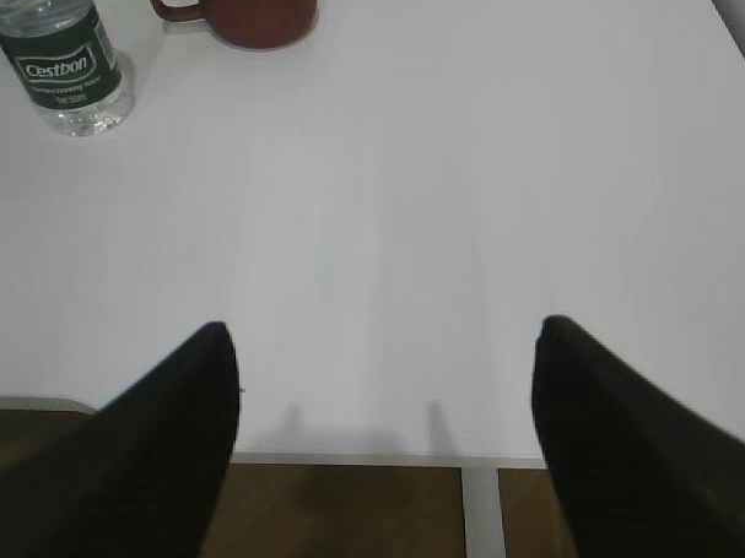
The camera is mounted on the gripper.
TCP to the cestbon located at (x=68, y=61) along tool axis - 24.9 centimetres
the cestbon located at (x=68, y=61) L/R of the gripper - left
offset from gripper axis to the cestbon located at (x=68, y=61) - 17.1 centimetres to the left, 2.5 centimetres up
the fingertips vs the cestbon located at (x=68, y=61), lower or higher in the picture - lower
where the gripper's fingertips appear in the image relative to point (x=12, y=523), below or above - above
